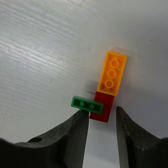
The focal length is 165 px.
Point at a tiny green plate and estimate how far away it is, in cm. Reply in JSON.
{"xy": [86, 104], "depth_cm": 13.1}
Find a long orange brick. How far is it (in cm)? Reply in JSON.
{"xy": [112, 71], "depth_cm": 12.8}
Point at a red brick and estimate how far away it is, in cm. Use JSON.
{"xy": [107, 109], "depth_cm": 13.7}
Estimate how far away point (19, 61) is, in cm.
13.8
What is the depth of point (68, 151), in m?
0.077
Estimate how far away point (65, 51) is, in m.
0.134
